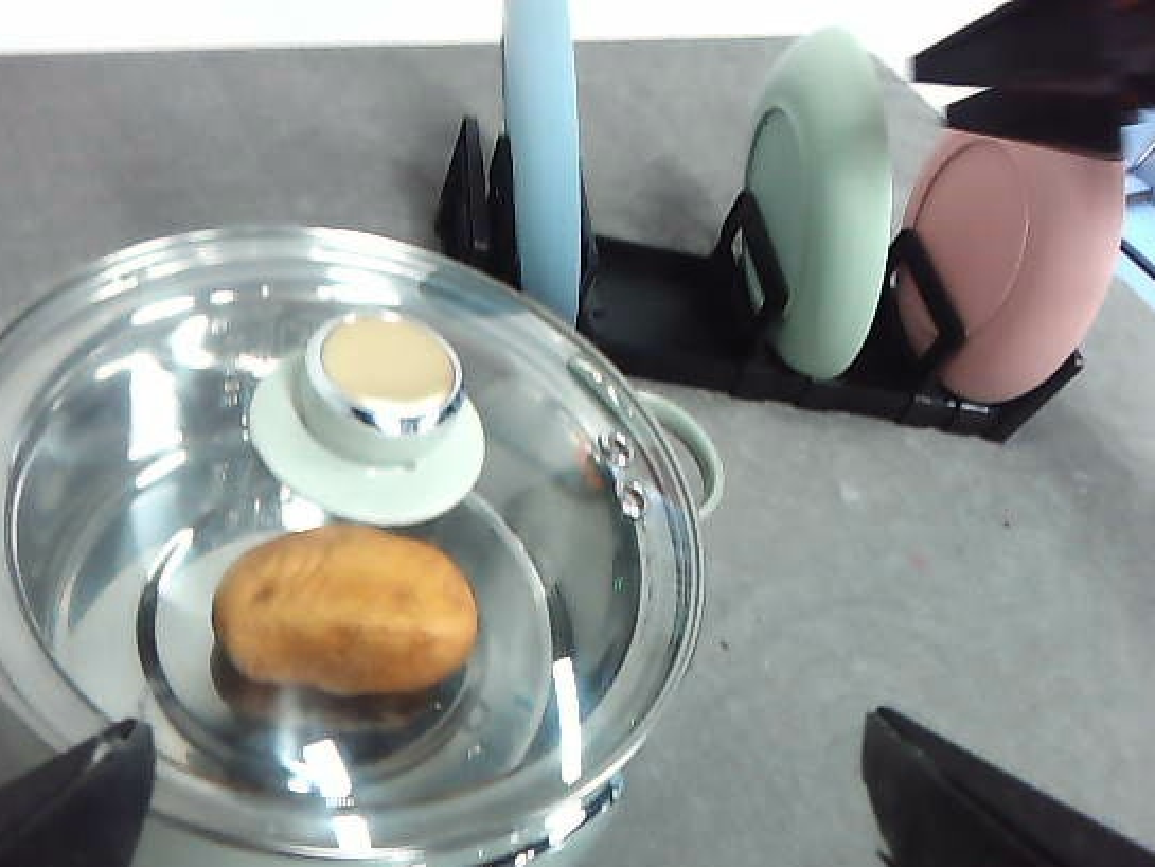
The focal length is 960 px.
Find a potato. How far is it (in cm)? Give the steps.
Position in the image: (340, 609)
Endpoints: (212, 610), (475, 610)
Size in pixels = 475 - 212 = 263 px
Physical size ≈ 9.3 cm
Distance = focal length × physical size / size in pixels = 960 × 9.3 / 263 = 33.9 cm
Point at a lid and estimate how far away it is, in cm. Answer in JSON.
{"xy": [115, 461], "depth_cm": 35.1}
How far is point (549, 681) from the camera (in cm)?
39.4
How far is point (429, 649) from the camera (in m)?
0.343
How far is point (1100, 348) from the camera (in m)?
0.803
